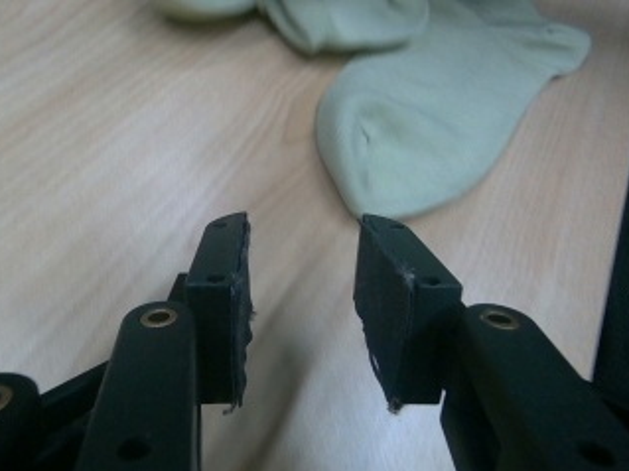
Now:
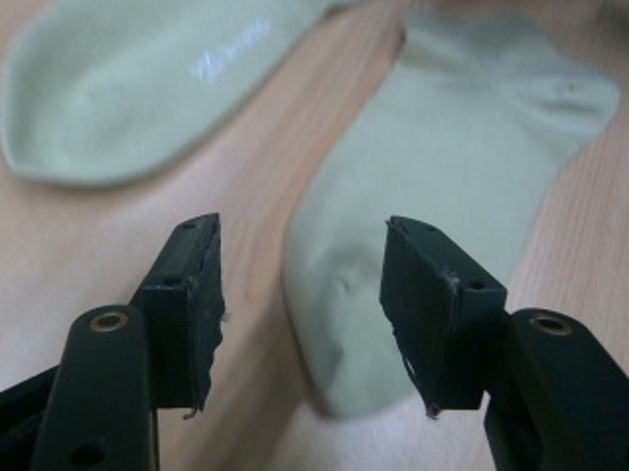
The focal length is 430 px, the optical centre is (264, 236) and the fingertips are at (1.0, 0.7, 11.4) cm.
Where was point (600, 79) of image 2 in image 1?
[574, 28]
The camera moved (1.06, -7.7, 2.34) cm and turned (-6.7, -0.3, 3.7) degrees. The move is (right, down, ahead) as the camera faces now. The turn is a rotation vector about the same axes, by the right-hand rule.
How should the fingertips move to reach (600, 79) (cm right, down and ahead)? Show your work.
Match in image 1: (574, 28)
Lens distortion: small
Corrected for the turn = (574, 28) rotated by (6.7, 0.3, -3.7) degrees = (583, -61)
Parallax in y = -61 - 79 = -140 px
Pixels from centre = -61 - 236 = -297 px
Depth = (focal length × move down - pixels from centre × move ahead) / parallax = (430 × (-7.7) - (-297) × 2.34) / (-140) = (-3311 - (-694.98)) / (-140) = -2616.02 / (-140) = 18.7 cm
Right of the camera ≈ 14.8 cm
Down from the camera ≈ -6.9 cm
From the fingertips = (right, down, depth) - fingertips = (14.8, -6.9, 18.7) - (1.0, 0.7, 11.4) = (13.8, -7.6, 7.3) cm
Between the fingers? no
